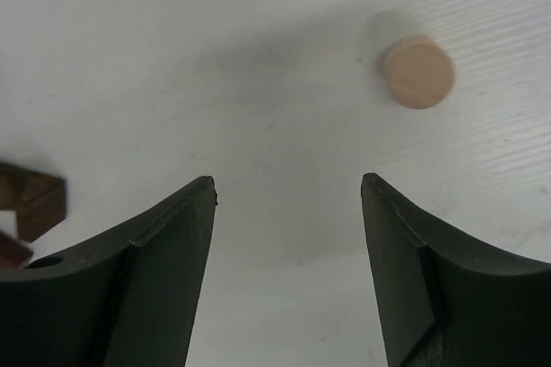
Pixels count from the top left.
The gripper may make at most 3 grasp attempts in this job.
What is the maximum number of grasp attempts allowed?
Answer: 3 attempts
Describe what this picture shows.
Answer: Two dark gripper fingers reach over a pale grey surface with a small round beige object at the upper right and part of a brown object at the left edge.
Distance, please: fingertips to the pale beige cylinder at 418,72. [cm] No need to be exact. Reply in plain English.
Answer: About 8 cm from the pale beige cylinder at 418,72.
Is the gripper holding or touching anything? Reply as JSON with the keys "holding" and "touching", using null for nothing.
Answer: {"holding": null, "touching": null}
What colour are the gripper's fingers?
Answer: Black
